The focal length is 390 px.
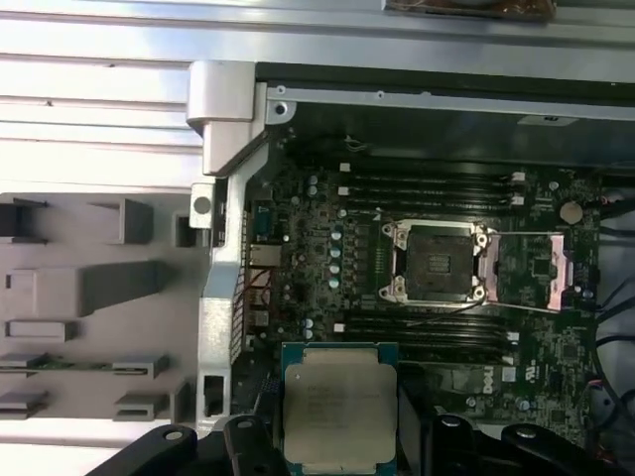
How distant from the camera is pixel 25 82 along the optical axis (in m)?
0.366

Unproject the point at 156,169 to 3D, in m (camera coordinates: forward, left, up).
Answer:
(0.366, 0.149, 0.070)

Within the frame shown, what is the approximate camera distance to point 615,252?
1.188 feet

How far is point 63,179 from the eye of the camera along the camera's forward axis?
366 mm

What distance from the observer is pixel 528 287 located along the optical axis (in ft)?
1.142

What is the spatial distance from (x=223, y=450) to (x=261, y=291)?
23.1 centimetres

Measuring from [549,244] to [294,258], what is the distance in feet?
0.746

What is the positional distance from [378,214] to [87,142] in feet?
0.917

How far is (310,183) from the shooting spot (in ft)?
1.134

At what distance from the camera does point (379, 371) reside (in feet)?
0.491

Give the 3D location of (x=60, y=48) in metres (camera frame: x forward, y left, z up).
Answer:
(0.366, 0.241, 0.185)

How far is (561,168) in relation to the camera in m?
0.349

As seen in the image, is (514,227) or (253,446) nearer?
(253,446)

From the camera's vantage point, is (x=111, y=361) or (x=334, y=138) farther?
(x=111, y=361)

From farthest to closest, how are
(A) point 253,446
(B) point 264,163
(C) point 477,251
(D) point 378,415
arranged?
(C) point 477,251 → (B) point 264,163 → (D) point 378,415 → (A) point 253,446

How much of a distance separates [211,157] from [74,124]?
0.250 meters

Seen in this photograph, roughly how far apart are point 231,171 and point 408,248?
0.189 metres

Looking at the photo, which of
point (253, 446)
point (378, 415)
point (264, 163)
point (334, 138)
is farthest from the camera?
point (334, 138)

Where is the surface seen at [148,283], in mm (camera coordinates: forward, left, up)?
(334, 143, -34)

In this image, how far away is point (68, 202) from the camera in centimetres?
35.9

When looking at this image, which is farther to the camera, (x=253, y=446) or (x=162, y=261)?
(x=162, y=261)

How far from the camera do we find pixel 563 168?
34.9 cm

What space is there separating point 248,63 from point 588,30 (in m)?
0.357
